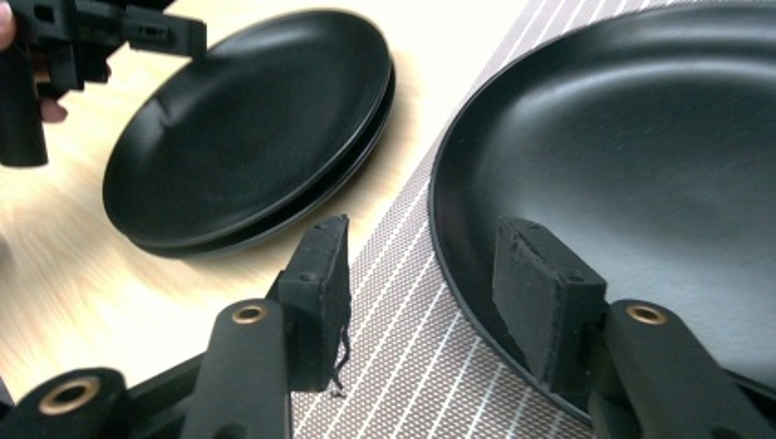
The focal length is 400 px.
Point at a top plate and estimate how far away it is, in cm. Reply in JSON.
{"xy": [257, 116], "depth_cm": 29.6}
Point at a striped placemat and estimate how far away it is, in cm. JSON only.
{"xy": [432, 385], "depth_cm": 16.4}
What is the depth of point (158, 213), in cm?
24.8
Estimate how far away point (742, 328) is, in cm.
14.0
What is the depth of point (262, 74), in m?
0.316
